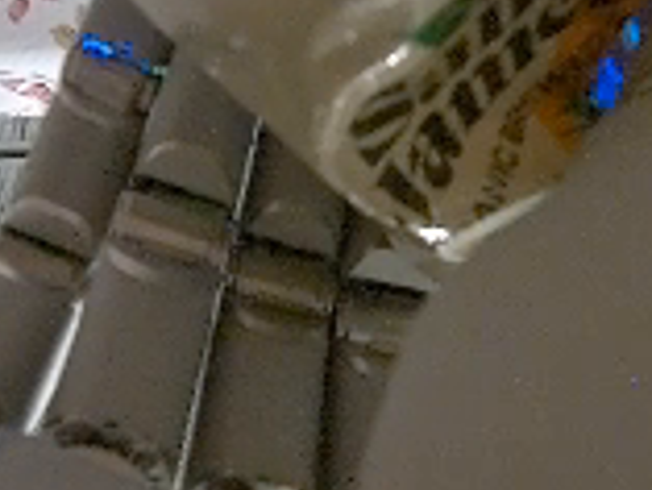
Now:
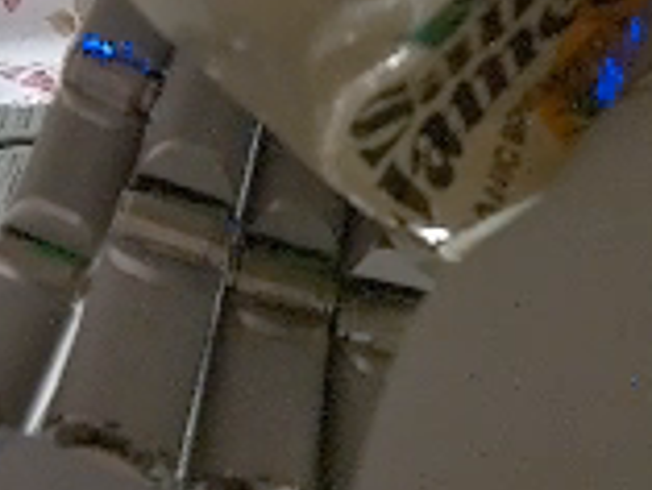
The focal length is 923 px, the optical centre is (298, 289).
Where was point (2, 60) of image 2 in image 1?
[4, 69]
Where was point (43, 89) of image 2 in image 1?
[42, 99]
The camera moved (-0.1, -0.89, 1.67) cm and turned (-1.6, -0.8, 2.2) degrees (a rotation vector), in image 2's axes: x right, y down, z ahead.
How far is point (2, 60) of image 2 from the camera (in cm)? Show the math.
In image 1: (4, 69)
Lens distortion: small, but non-square pixels can throw off triangulation
Depth by eye ≈ 71.1 cm
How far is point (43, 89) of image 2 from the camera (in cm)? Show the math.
In image 1: (42, 99)
Lens distortion: small, but non-square pixels can throw off triangulation
Depth by eye ≈ 74.0 cm
